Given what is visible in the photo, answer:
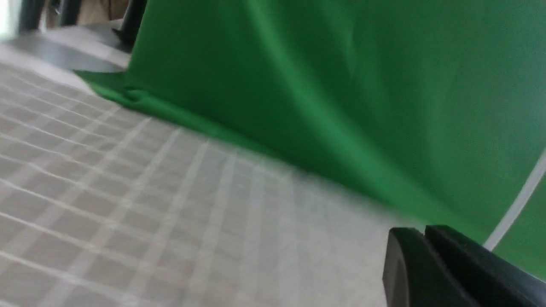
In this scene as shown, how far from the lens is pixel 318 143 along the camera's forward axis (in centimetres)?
57.7

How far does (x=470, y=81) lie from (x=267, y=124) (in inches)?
11.53

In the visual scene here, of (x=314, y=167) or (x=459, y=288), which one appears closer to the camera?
(x=459, y=288)

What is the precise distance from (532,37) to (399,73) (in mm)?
175

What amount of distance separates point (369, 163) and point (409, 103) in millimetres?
106

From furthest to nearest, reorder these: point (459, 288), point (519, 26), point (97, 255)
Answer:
point (519, 26), point (97, 255), point (459, 288)

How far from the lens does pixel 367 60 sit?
21.09 inches

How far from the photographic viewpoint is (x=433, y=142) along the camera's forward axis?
582 millimetres

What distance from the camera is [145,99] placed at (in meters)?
0.57

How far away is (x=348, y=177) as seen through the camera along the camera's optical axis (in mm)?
596

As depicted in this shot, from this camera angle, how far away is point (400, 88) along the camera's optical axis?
0.55 meters

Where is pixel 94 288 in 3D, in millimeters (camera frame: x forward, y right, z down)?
(288, -134, 97)

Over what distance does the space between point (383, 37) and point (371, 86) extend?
0.07 meters

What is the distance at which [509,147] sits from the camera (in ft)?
1.90

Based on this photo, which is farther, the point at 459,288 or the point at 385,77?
the point at 385,77

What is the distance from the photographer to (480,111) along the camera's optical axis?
55.8 cm

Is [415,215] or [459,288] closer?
[459,288]

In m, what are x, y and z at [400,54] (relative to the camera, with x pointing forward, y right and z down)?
(0.530, 0.173, -0.142)

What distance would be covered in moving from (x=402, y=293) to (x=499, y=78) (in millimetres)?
538

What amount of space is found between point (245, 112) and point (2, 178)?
1.044 ft

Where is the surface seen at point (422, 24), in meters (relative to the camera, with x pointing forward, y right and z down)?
(0.512, 0.195, -0.177)

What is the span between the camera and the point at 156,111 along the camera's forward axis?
0.57 meters

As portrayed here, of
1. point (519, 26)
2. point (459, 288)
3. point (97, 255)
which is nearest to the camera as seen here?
point (459, 288)
